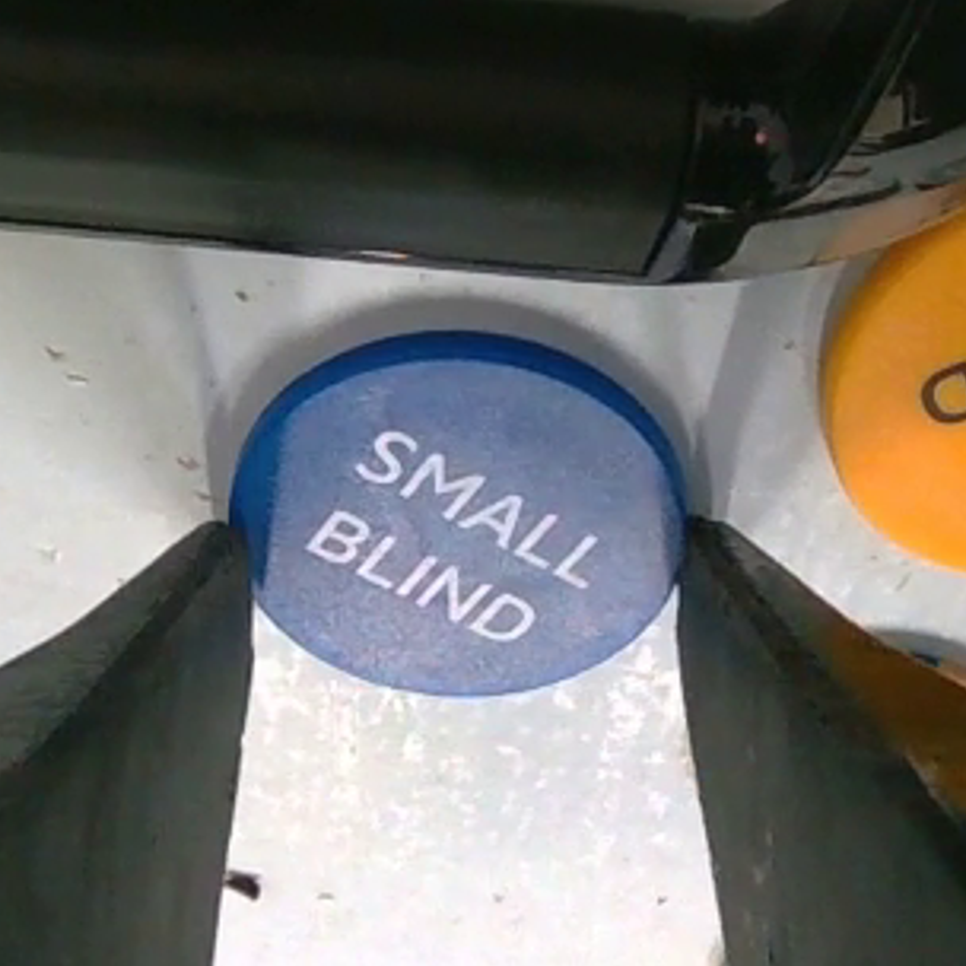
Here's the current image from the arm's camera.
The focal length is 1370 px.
Looking at the blue SMALL BLIND button seen at <452, 475>, how wide is it? Report lengths in centimeters.
4.7 cm

